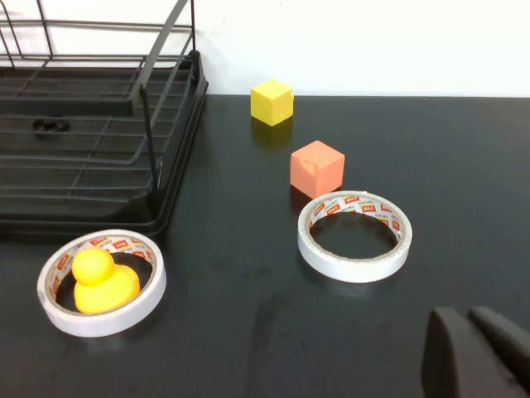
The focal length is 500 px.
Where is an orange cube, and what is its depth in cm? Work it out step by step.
Location: (318, 167)
Edges: (315, 198), (319, 140)
Apparent size = sqrt((319 - 315)**2 + (198 - 140)**2) = 58 px
True size ~ 6.2 cm
Depth = focal length * true size / apparent size = 500 * 6.2 / 58 = 53.4 cm
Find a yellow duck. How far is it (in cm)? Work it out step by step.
Location: (100, 280)
Edges: (76, 282), (137, 276)
Apparent size = sqrt((137 - 76)**2 + (282 - 276)**2) = 61 px
True size ~ 4.7 cm
Depth = focal length * true size / apparent size = 500 * 4.7 / 61 = 38.5 cm
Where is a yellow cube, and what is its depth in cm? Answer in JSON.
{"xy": [272, 101], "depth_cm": 60.3}
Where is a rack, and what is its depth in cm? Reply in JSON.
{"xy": [84, 141], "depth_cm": 56.1}
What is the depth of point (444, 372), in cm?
10.2
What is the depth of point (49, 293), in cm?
39.0
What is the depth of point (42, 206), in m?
0.466
